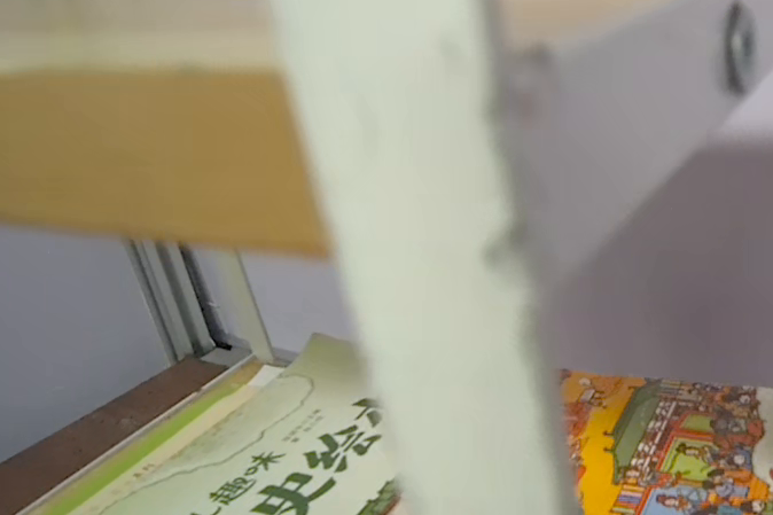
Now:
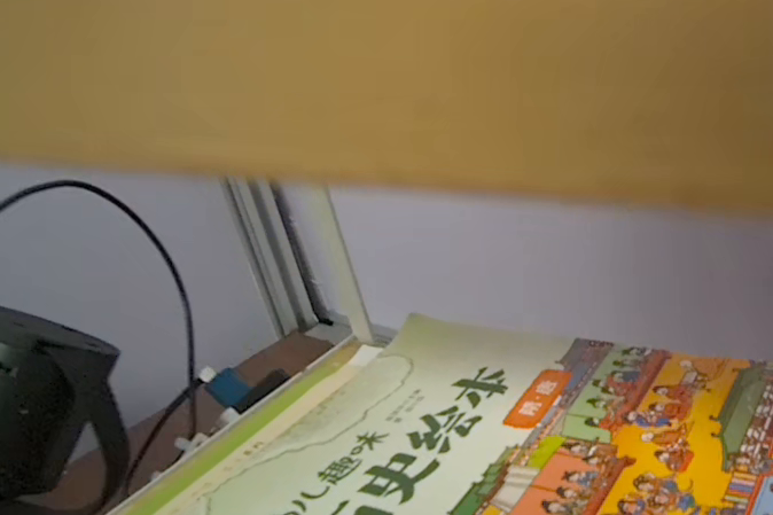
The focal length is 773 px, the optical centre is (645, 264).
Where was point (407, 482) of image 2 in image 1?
[302, 501]
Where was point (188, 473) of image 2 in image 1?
[72, 496]
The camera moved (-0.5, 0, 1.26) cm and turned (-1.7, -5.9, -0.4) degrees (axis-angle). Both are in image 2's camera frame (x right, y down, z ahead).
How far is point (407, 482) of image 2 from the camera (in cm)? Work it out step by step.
Same point in image 1: (302, 501)
Lens distortion: small, but non-square pixels can throw off triangulation
Depth by eye ≈ 26.3 cm
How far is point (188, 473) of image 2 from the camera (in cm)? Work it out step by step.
Same point in image 1: (72, 496)
Lens distortion: small, but non-square pixels can throw off triangulation
Depth by eye ≈ 27.9 cm
